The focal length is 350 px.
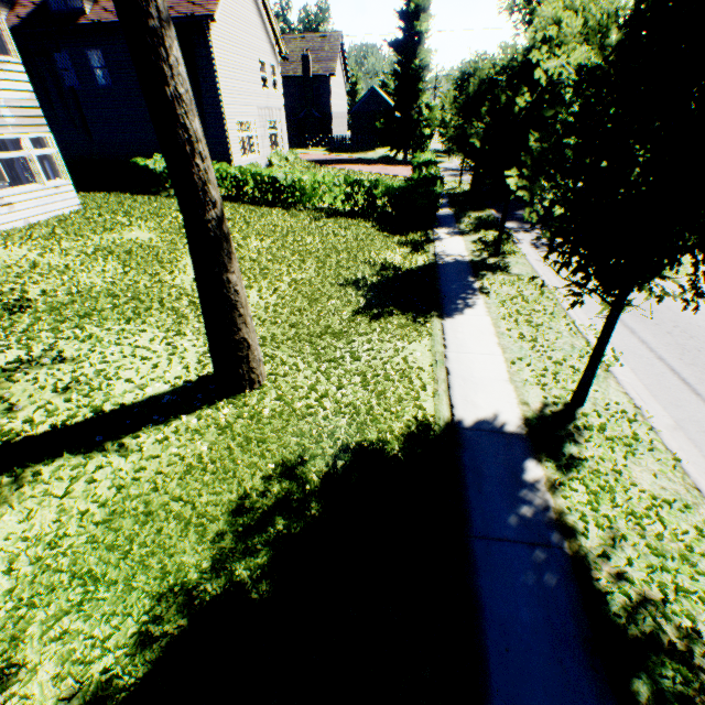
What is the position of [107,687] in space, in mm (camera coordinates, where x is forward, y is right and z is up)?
(2959, -2057, -2816)

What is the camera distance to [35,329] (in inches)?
268

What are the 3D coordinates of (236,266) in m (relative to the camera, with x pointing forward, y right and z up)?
(5.21, -1.72, 1.28)

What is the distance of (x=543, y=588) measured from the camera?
3.73 metres

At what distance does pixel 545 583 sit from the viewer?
3773 mm

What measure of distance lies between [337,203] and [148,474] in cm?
1605

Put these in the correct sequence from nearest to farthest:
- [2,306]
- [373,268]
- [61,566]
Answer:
[61,566] < [2,306] < [373,268]

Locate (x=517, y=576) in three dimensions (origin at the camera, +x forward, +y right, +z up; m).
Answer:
(3.83, 1.79, -2.44)

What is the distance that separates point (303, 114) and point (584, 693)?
50318 mm

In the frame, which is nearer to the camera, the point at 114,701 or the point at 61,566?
the point at 114,701

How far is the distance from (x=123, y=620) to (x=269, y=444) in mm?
2373

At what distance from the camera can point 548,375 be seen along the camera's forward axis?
22.2ft

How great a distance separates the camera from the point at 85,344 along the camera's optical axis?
669cm

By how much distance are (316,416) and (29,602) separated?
3.67 metres

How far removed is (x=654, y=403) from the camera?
6.21m

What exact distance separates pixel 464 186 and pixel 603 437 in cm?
2383

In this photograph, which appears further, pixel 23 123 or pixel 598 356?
pixel 23 123

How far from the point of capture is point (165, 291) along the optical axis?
8.66m

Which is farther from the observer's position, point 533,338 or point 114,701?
point 533,338

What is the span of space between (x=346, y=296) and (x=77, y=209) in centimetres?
1168

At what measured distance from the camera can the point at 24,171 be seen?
1202 cm

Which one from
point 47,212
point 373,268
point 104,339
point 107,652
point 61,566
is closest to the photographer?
point 107,652

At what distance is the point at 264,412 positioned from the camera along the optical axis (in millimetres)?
5695
